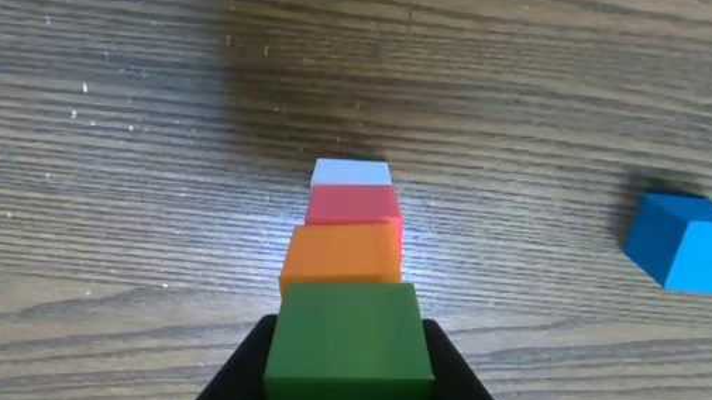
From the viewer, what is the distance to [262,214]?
0.177 m

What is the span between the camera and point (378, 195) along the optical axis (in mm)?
135

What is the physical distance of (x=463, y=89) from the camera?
0.527ft

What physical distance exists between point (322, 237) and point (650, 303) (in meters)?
0.155

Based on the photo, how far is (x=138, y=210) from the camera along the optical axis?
0.176 metres

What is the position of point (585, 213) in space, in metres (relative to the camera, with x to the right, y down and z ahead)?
(0.088, 0.005, 0.177)

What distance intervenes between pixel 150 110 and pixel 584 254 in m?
0.173

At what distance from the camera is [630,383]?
206 mm

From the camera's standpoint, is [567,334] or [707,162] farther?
[567,334]

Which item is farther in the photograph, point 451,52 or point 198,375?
point 198,375

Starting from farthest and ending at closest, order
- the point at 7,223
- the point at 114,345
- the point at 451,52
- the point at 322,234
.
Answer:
the point at 114,345 → the point at 7,223 → the point at 451,52 → the point at 322,234

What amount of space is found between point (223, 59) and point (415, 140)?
0.237 ft

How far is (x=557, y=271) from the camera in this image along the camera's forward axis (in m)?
0.186

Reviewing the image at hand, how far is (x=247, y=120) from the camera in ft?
0.538

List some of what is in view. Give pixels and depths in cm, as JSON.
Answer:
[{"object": "lone cube", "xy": [694, 240], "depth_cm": 15.3}, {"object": "top cube", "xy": [348, 354], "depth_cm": 7.9}]

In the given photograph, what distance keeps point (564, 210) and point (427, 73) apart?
0.244ft

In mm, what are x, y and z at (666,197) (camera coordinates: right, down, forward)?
(114, -1, 172)

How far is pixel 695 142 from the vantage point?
0.550 ft
